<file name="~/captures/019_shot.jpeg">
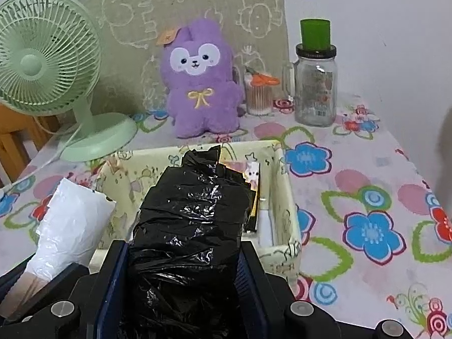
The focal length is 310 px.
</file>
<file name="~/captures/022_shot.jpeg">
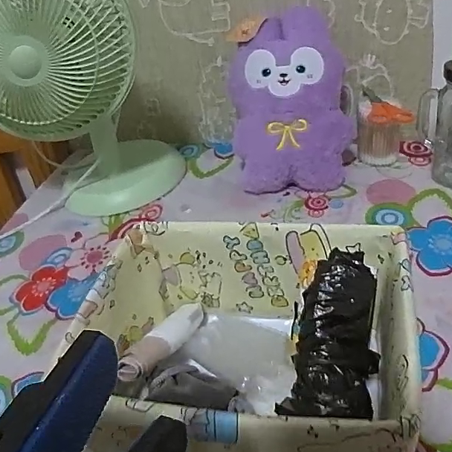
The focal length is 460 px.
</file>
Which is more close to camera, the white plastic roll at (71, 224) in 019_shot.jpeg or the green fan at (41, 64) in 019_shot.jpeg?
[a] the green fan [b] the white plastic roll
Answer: [b]
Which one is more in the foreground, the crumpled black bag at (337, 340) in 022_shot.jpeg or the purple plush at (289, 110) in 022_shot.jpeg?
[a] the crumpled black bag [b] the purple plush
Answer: [a]
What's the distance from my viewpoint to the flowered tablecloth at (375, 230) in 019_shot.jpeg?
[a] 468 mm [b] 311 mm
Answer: [b]
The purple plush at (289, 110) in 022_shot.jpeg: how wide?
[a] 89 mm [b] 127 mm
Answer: [b]
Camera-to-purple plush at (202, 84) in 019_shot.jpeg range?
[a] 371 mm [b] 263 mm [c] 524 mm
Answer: [c]
